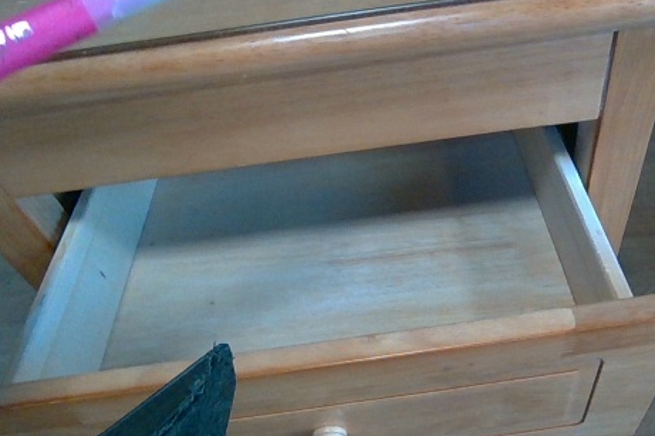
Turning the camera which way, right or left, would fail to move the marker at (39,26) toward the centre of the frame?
Right.
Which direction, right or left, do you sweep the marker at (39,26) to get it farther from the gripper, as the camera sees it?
Left.
